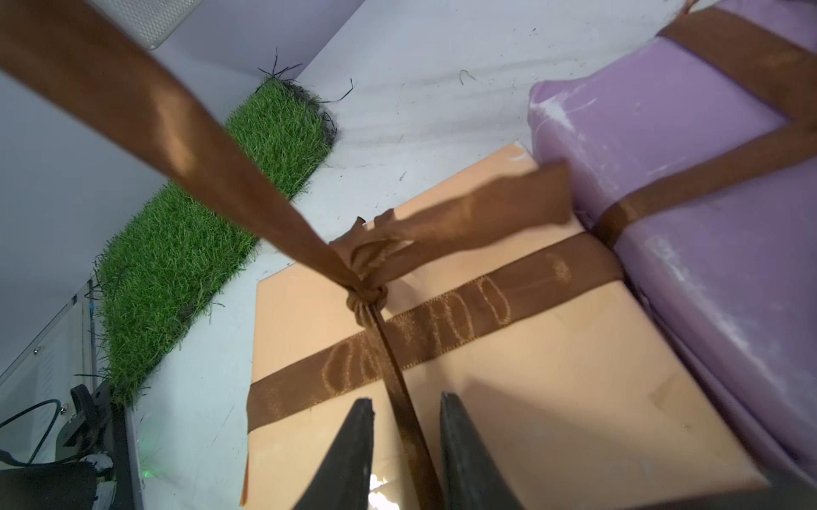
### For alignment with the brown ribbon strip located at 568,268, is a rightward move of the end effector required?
Yes

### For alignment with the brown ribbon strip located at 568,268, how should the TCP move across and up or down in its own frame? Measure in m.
0.059 right; 0.036 up

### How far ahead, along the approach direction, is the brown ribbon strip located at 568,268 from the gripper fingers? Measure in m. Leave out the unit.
0.028

